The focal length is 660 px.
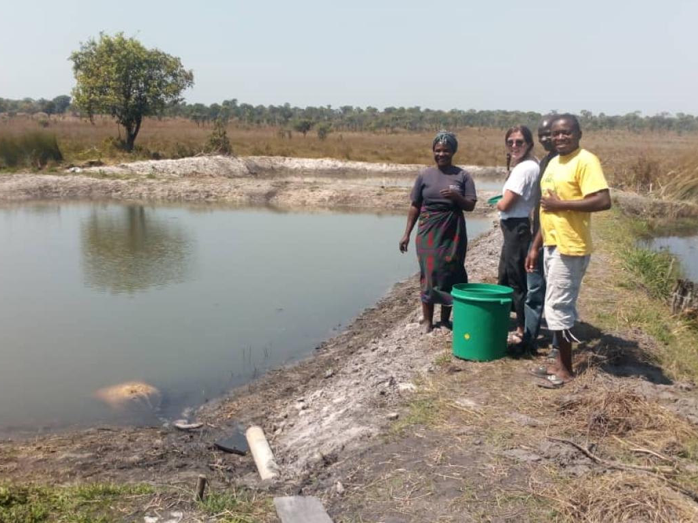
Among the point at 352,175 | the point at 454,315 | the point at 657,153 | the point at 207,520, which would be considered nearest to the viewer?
the point at 207,520

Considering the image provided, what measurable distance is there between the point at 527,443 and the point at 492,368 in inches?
46.1

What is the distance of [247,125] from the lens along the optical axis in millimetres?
53419

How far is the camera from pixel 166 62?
1035 inches

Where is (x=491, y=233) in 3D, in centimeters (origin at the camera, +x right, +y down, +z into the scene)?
(291, -56, 1339)

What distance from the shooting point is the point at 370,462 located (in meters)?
3.50

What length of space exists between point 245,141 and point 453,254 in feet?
100

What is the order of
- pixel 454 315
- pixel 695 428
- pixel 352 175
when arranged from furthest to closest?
1. pixel 352 175
2. pixel 454 315
3. pixel 695 428

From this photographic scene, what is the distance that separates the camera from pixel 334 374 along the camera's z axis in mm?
5774

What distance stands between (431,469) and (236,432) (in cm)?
196

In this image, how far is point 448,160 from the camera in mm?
5254

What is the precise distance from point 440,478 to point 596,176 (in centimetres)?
200

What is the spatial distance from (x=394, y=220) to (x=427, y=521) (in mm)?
14235

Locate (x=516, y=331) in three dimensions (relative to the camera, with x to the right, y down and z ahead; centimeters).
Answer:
(141, 59, 554)

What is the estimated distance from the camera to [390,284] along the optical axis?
10.0 meters

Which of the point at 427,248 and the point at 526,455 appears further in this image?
the point at 427,248

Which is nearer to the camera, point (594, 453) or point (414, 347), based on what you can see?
point (594, 453)

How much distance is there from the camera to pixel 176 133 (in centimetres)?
3733

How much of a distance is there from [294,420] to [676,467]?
8.13 ft

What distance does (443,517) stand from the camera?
2.93 m

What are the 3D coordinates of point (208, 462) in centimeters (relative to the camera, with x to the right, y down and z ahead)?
(-89, 128, 419)

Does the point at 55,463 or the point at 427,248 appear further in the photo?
the point at 427,248

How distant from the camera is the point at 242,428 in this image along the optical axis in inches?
192
